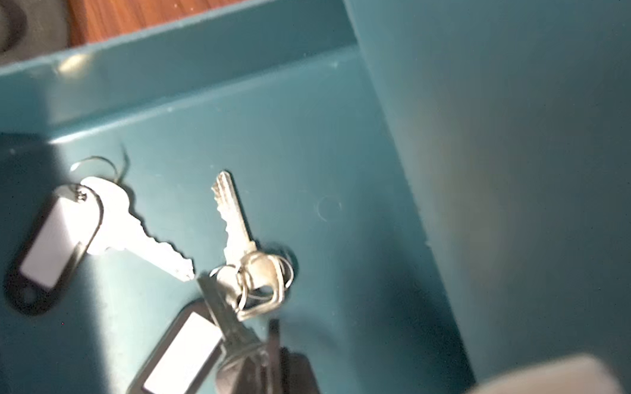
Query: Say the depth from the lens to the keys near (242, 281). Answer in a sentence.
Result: I'd estimate 163 millimeters.
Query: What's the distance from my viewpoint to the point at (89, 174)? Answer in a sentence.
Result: Its depth is about 150 millimeters.
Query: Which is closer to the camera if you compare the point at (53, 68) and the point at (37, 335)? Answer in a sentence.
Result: It looks like the point at (53, 68) is nearer.
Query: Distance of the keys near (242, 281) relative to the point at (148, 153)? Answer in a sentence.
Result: It comes to 62 millimeters.
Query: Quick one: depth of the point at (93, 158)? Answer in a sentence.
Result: It's 150 millimeters away.
